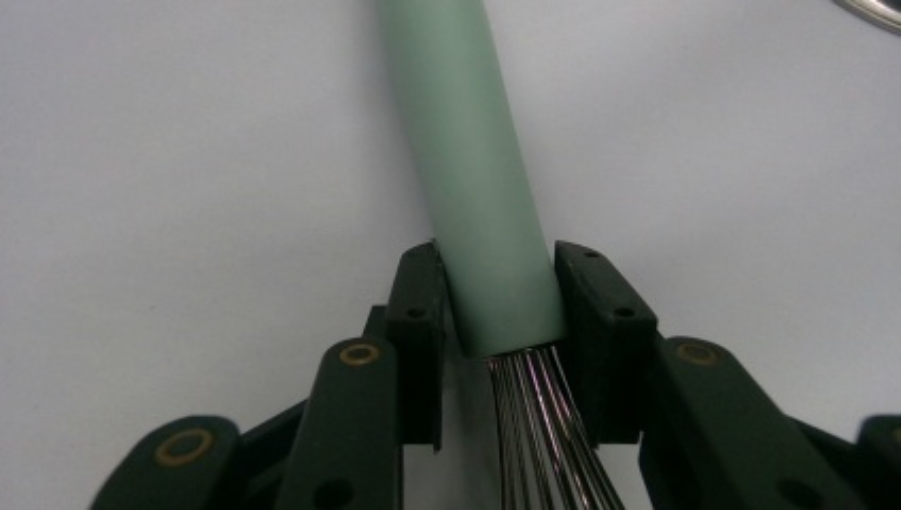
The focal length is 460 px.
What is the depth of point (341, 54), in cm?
12.1
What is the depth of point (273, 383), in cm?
10.8
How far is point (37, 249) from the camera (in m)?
0.107
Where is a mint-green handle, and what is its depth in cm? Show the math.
Position in the image: (436, 30)
Endpoints: (423, 182), (520, 156)
Size in the image = sqrt((520 - 423)^2 + (182 - 156)^2) = 100 px
Real size ≈ 1.9 cm
Distance = focal length * real size / size in the image = 460 * 1.9 / 100 = 8.7 cm
